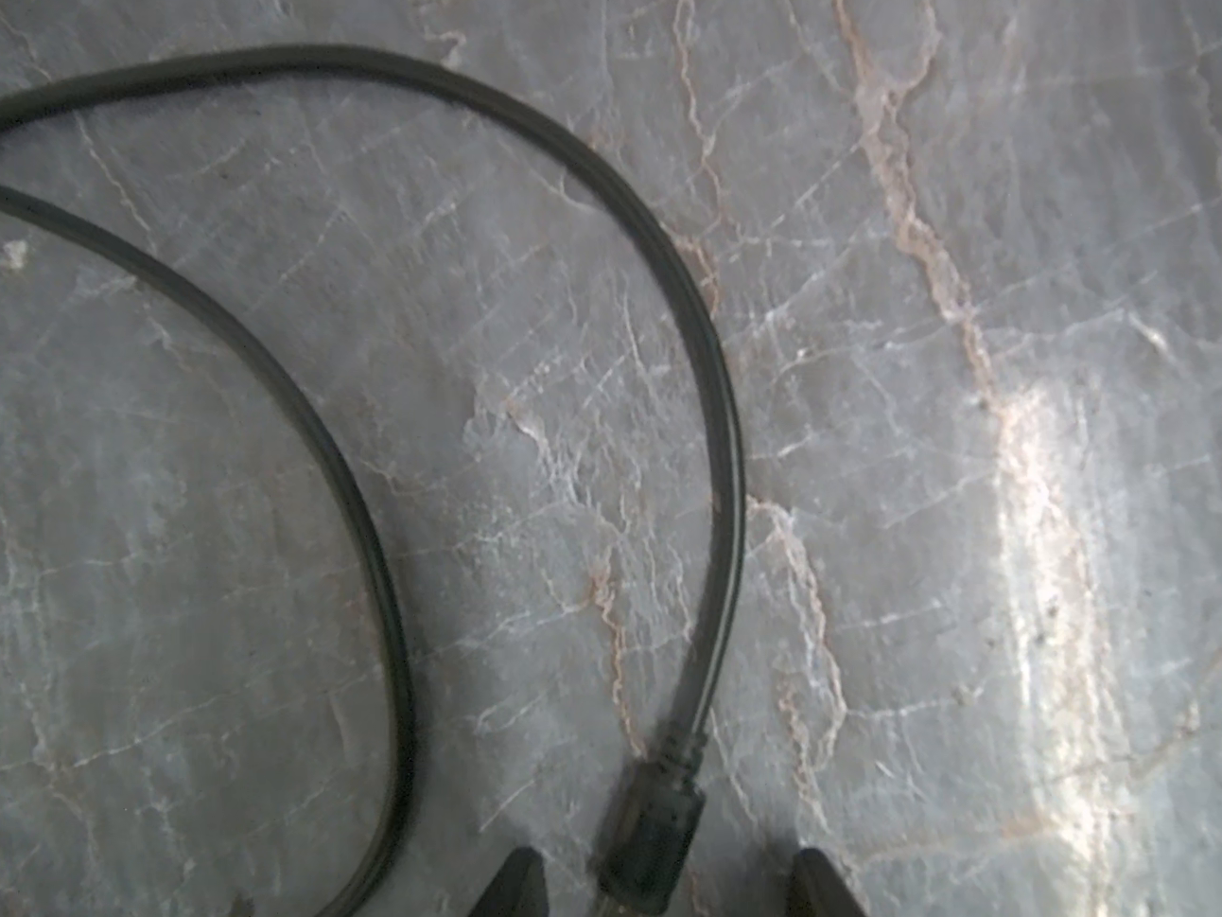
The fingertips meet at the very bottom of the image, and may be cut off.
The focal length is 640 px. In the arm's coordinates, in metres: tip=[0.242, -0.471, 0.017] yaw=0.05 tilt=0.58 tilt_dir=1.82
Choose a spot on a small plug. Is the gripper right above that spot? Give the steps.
Small plug: pixel (650, 839)
Where the gripper would land: (656, 881)
Gap right in the image ≈ -0.001 m
Gap up in the image ≈ 0.006 m
Image right, in the arm's axes = (cos(yaw), sin(yaw)) = (cos(0.05), sin(0.05)) = (0.999, 0.050)
Image up, in the arm's axes = (-sin(yaw), cos(yaw)) = (-0.050, 0.999)
Move = gap right × image right + gap up × image up = -0.001 × (0.999, 0.050) + 0.006 × (-0.050, 0.999) = (-0.001, 0.006) m
Target = tip + move = (0.242, -0.471) + (-0.001, 0.006) = (0.241, -0.465) m
Distance to move = √((-0.001)² + 0.006²) = 0.006 m
Lined up (within 0.02 m)? 0.006 < 0.02, so yes
